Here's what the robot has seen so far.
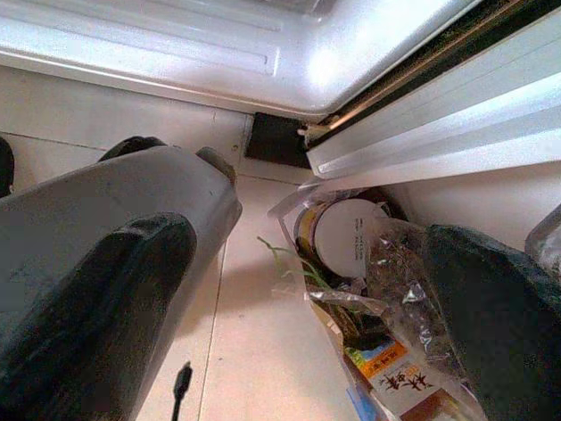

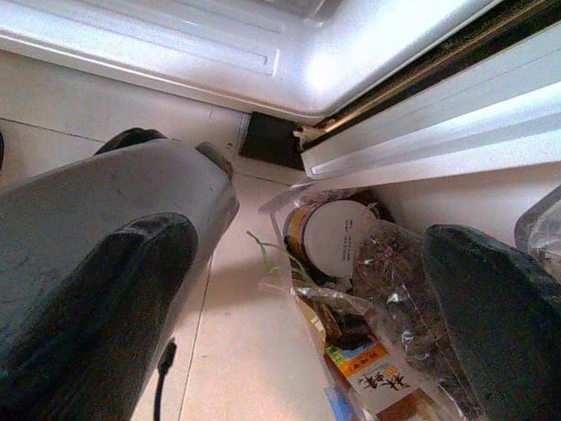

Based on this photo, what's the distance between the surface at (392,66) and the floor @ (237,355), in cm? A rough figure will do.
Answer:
48 cm.
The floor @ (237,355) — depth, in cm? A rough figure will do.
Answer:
58 cm.
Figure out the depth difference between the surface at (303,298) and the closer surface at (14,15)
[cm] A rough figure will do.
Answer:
17 cm.
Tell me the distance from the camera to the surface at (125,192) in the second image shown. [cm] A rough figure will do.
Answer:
13 cm.
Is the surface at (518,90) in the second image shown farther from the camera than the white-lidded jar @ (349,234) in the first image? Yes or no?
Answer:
No.
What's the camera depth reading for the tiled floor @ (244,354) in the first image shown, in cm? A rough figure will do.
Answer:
58 cm.
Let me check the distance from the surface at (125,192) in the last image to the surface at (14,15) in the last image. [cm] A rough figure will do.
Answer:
41 cm.
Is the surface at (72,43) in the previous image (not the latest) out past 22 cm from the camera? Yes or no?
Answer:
Yes.
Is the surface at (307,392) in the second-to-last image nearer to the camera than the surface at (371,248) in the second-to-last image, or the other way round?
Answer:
The surface at (371,248) in the second-to-last image.
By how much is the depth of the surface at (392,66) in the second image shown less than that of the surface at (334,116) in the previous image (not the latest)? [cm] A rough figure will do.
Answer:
14 cm.
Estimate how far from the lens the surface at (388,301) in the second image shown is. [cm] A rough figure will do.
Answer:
44 cm.
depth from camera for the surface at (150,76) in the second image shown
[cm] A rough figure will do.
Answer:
45 cm.
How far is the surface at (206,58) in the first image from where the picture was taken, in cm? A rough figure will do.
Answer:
45 cm.
